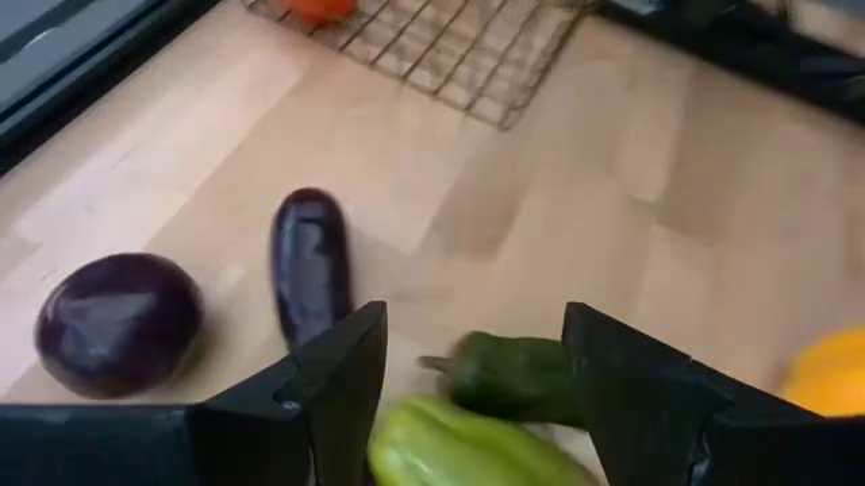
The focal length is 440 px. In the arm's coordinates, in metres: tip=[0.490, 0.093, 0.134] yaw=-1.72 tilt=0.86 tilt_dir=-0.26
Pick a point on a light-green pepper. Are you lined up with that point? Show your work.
Light-green pepper: pixel (453, 452)
Spot straight below the gripper: (429, 401)
Gap right in the picture ≈ 0.009 m
Gap up in the picture ≈ -0.022 m
Picture right, in the arm's axes = (cos(yaw), sin(yaw)) = (cos(-1.72), sin(-1.72)) = (-0.149, -0.989)
Picture up, in the arm's axes = (-sin(yaw), cos(yaw)) = (0.989, -0.149)
Move = gap right × picture right + gap up × picture up = 0.009 × (-0.149, -0.989) + (-0.022) × (0.989, -0.149) = (-0.023, -0.006) m
Target = tip + move = (0.490, 0.093) + (-0.023, -0.006) = (0.467, 0.087) m
Length of the move = √((-0.023)² + (-0.006)²) = 0.024 m
Lined up (within 0.02 m)? 0.024 ≥ 0.02, so no
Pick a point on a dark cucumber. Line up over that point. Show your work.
Dark cucumber: pixel (511, 375)
Spot straight below the gripper: (429, 401)
Gap right in the picture ≈ 0.042 m
Gap up in the picture ≈ 0.014 m
Picture right, in the arm's axes = (cos(yaw), sin(yaw)) = (cos(-1.72), sin(-1.72)) = (-0.149, -0.989)
Picture up, in the arm's axes = (-sin(yaw), cos(yaw)) = (0.989, -0.149)
Move = gap right × picture right + gap up × picture up = 0.042 × (-0.149, -0.989) + 0.014 × (0.989, -0.149) = (0.008, -0.044) m
Target = tip + move = (0.490, 0.093) + (0.008, -0.044) = (0.498, 0.049) m
Length of the move = √(0.008² + (-0.044)²) = 0.045 m
Lined up before the move (within 0.02 m)? 0.045 ≥ 0.02, so no
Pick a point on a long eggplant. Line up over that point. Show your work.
Long eggplant: pixel (310, 259)
Spot straight below the gripper: (429, 401)
Gap right in the picture ≈ -0.064 m
Gap up in the picture ≈ 0.068 m
Picture right, in the arm's axes = (cos(yaw), sin(yaw)) = (cos(-1.72), sin(-1.72)) = (-0.149, -0.989)
Picture up, in the arm's axes = (-sin(yaw), cos(yaw)) = (0.989, -0.149)
Move = gap right × picture right + gap up × picture up = -0.064 × (-0.149, -0.989) + 0.068 × (0.989, -0.149) = (0.077, 0.053) m
Target = tip + move = (0.490, 0.093) + (0.077, 0.053) = (0.567, 0.146) m
Length of the move = √(0.077² + 0.053²) = 0.093 m
Lined up before the move (within 0.02 m)? 0.093 ≥ 0.02, so no
